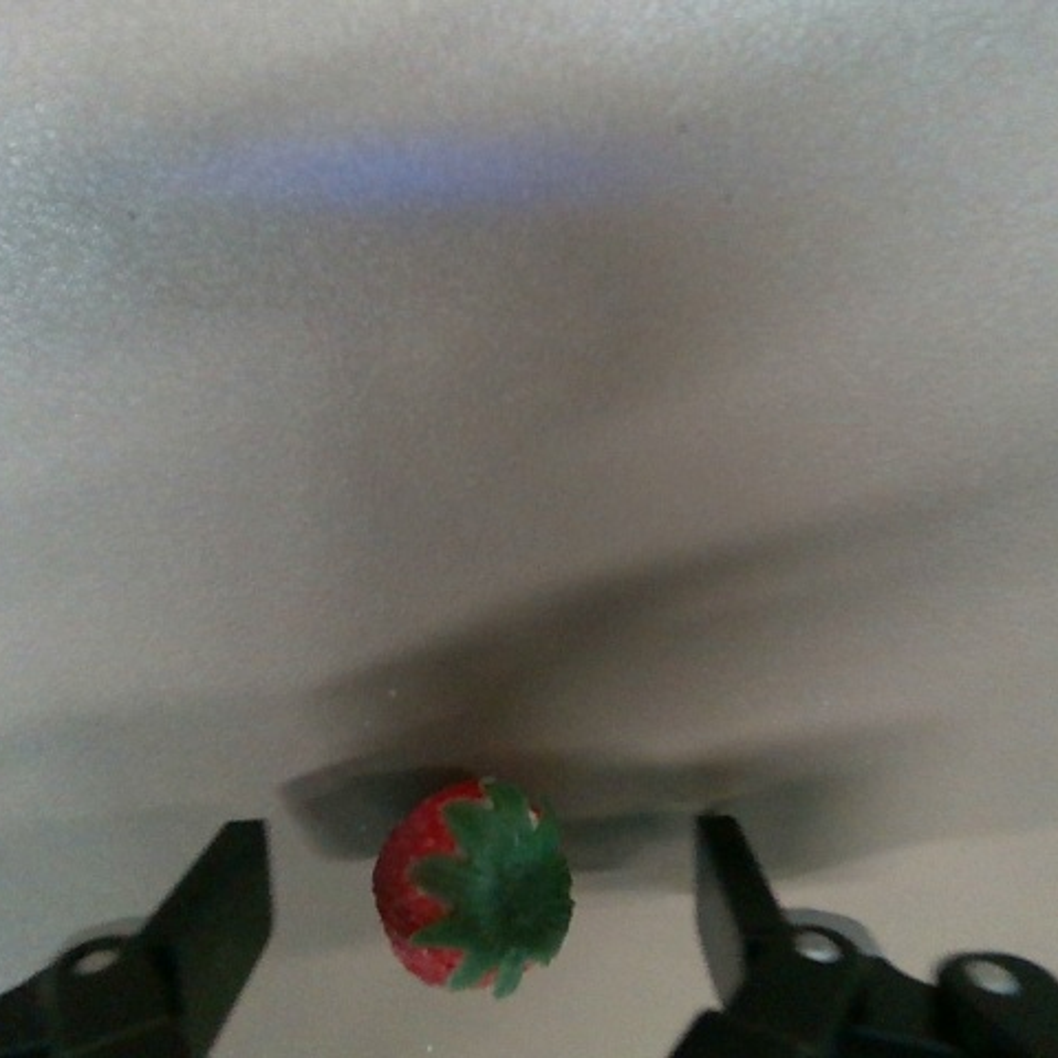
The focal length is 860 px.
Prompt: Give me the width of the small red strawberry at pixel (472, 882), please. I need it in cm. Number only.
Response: 3.1

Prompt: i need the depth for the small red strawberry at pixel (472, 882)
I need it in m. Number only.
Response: 0.132

